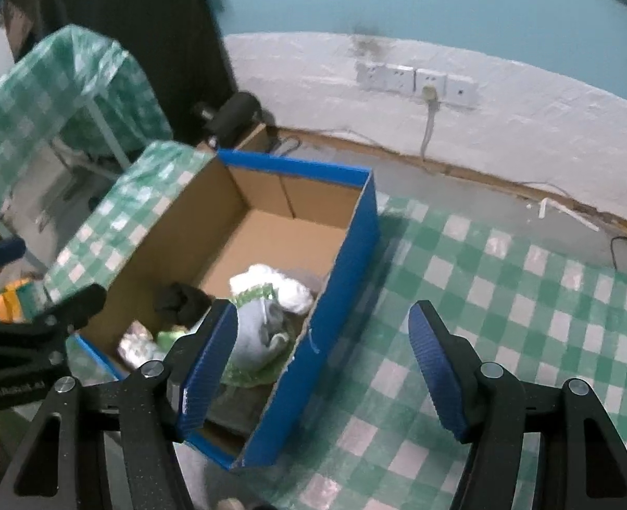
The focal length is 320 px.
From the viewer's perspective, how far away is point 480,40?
1.845 ft

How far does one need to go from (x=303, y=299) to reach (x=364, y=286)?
3.74 inches

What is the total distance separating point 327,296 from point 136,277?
23.3 cm

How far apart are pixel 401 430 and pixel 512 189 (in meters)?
0.86

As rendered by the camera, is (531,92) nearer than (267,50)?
Yes

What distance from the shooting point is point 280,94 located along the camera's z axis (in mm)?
1025

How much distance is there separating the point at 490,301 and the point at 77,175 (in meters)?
1.85

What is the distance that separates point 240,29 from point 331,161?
22.13 inches

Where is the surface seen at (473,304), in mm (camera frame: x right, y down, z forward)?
(189, 62, 346)

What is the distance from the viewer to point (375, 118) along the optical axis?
0.93 m

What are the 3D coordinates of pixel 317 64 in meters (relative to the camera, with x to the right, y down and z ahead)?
(0.010, -0.574, 0.857)

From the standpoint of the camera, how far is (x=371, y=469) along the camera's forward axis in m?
0.27

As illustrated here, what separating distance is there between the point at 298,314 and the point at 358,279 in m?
0.09

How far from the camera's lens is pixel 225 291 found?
41.9 centimetres

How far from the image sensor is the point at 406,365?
321 mm

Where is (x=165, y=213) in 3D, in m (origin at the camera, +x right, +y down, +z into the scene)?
(-0.183, -0.048, 0.366)

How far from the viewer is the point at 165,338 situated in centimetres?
37.2

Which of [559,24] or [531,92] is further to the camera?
[531,92]

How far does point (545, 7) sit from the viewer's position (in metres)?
0.40

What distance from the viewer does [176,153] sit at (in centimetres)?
58.9

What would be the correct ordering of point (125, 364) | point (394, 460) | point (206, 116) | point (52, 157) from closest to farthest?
point (394, 460) → point (125, 364) → point (206, 116) → point (52, 157)

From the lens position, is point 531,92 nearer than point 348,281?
No

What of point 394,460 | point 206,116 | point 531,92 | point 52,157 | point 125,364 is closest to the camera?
point 394,460
